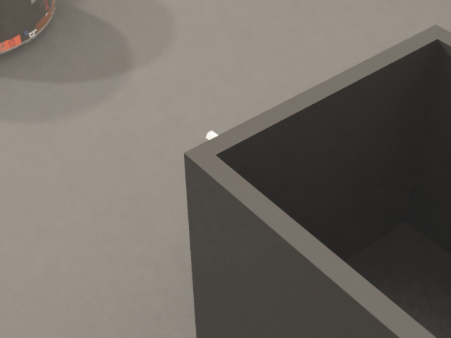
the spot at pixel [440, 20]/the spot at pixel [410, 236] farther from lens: The spot at pixel [440, 20].
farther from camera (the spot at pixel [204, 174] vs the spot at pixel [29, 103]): The spot at pixel [29, 103].
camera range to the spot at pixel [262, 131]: 8.7 inches.
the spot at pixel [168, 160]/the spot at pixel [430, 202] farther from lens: The spot at pixel [168, 160].
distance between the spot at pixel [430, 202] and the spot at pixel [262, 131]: 3.6 inches.
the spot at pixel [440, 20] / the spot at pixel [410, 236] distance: 6.0 inches.
